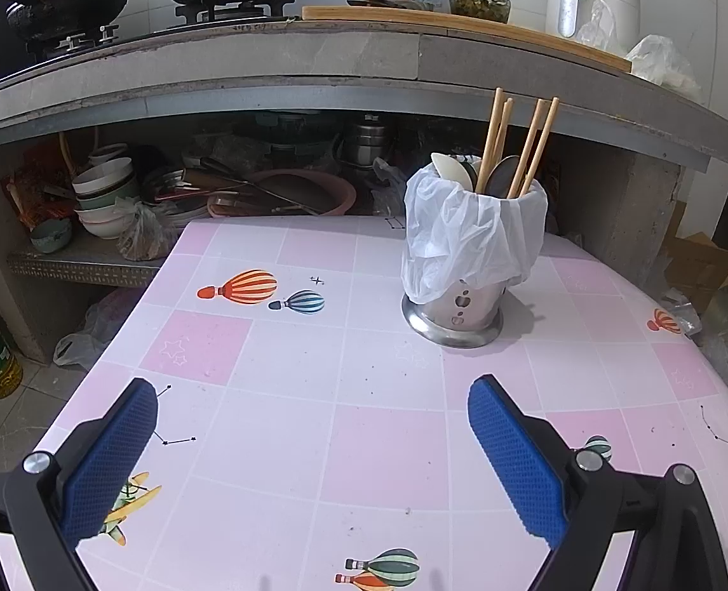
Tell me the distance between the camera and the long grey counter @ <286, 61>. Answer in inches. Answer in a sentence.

The camera is separated from the long grey counter @ <286, 61> by 15.1 in.

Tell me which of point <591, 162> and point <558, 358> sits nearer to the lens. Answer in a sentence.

Between point <591, 162> and point <558, 358>, the one that comes first in depth is point <558, 358>.

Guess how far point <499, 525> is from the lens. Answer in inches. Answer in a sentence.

The distance between the lens and point <499, 525> is 9.8 in.

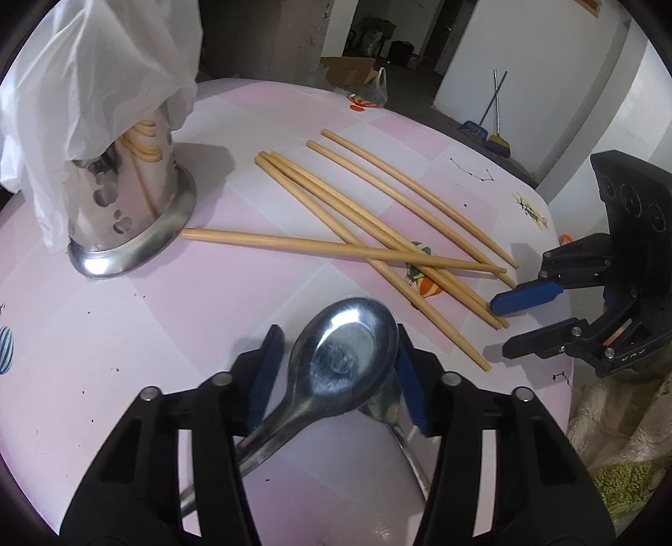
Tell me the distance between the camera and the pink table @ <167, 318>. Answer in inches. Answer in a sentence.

The camera is separated from the pink table @ <167, 318> by 4.6 in.

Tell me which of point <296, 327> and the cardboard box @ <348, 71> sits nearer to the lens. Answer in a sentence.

Between point <296, 327> and the cardboard box @ <348, 71>, the one that comes first in depth is point <296, 327>.

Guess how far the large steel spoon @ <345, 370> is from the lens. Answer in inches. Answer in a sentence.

The distance between the lens and the large steel spoon @ <345, 370> is 4.0 in.

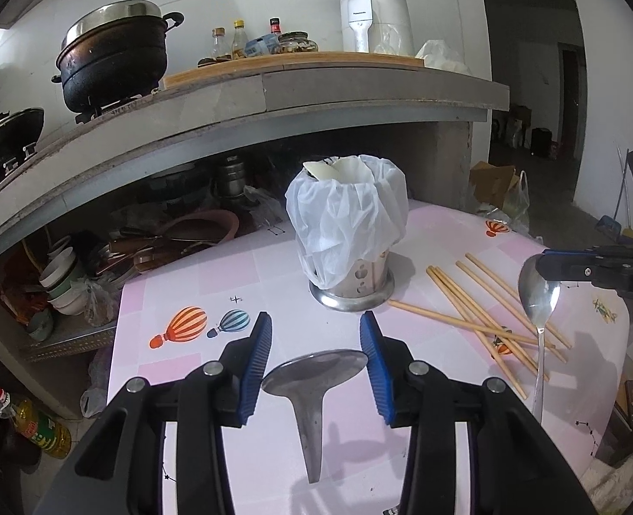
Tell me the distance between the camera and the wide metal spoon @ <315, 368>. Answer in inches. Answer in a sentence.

The camera is separated from the wide metal spoon @ <315, 368> by 4.3 in.

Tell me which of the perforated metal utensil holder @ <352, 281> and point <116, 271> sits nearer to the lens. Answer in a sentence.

Between the perforated metal utensil holder @ <352, 281> and point <116, 271>, the one that comes first in depth is the perforated metal utensil holder @ <352, 281>.

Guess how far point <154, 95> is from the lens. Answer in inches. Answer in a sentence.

The distance between the lens and point <154, 95> is 9.9 in.

